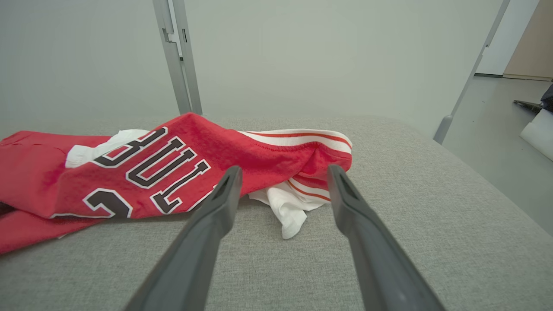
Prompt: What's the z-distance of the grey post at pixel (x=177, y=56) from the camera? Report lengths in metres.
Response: 0.637m.

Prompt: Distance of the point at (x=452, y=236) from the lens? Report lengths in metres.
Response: 0.214m.

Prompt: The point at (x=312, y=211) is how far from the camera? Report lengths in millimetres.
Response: 230mm.

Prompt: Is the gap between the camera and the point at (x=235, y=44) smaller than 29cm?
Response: Nope.

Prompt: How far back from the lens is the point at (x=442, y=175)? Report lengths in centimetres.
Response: 29.8cm.

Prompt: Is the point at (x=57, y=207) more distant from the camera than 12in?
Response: Nope.

